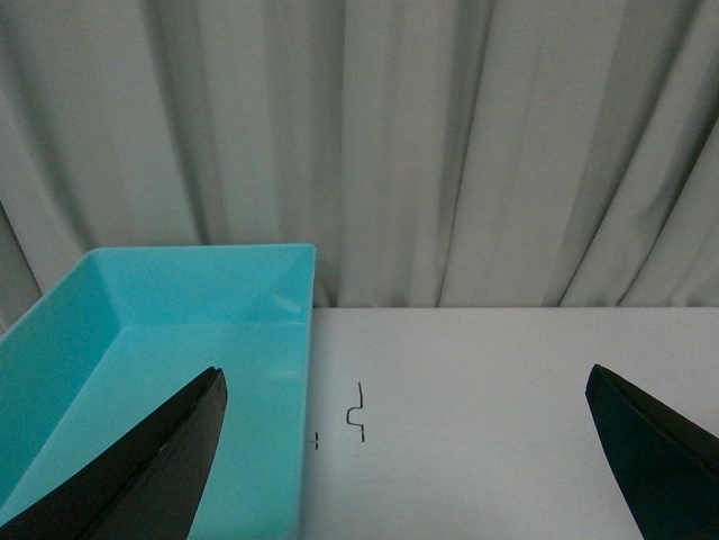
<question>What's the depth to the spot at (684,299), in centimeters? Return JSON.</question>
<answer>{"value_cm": 57.3}</answer>
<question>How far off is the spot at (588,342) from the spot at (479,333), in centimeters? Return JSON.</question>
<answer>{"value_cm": 12.5}</answer>
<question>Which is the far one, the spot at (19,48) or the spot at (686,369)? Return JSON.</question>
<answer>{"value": "spot at (686,369)"}</answer>
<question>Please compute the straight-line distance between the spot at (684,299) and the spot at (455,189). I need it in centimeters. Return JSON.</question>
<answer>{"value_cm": 35.3}</answer>
